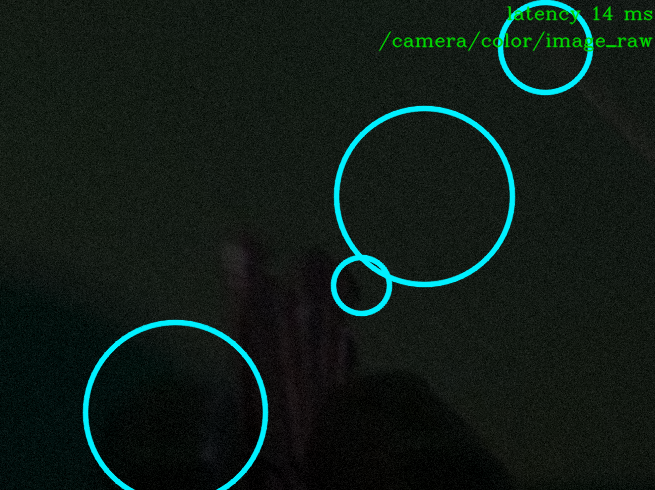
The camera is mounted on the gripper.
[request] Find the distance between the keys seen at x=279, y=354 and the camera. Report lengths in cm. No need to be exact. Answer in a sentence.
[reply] I'd estimate 11 cm.
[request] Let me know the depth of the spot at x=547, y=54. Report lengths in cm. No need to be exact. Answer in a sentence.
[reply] It's 12 cm away.
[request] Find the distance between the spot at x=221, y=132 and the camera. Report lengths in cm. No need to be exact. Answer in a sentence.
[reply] That's 12 cm.
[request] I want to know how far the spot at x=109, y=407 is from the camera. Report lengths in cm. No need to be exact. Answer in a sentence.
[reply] That's 10 cm.
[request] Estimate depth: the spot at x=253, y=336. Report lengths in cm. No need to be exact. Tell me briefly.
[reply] Approximately 11 cm.
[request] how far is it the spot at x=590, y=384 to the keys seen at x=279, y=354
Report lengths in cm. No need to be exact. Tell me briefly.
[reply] ~3 cm
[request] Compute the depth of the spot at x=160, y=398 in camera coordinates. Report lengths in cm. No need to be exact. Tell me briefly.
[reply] 10 cm, roughly.
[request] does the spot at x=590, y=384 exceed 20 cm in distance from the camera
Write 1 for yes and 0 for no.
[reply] 0
